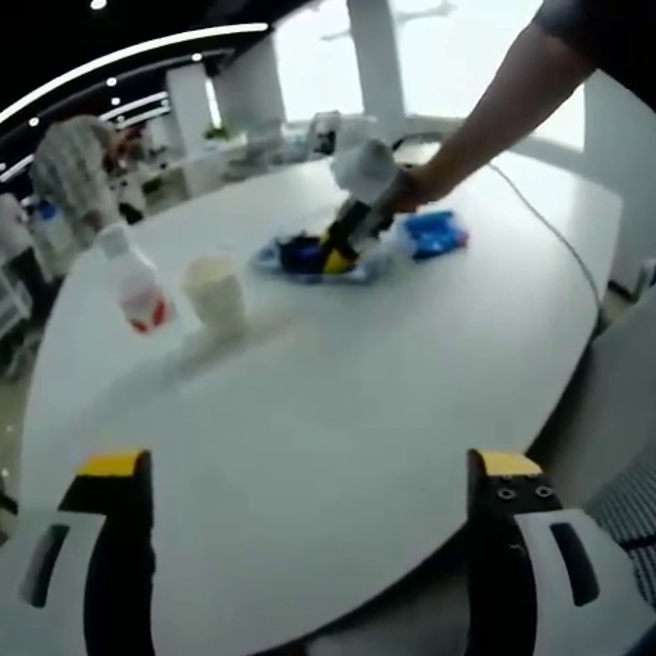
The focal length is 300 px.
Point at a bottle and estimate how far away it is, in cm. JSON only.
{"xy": [146, 304], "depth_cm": 26.8}
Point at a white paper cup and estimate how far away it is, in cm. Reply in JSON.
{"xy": [211, 286], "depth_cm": 29.7}
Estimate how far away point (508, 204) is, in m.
0.57
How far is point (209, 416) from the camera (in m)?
0.27
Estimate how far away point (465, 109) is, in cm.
169.3
